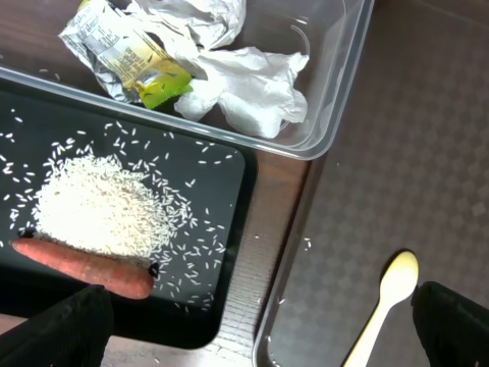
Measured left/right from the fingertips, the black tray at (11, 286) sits 232 mm to the left.
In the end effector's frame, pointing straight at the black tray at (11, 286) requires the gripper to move down.
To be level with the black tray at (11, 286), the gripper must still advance 161 mm.
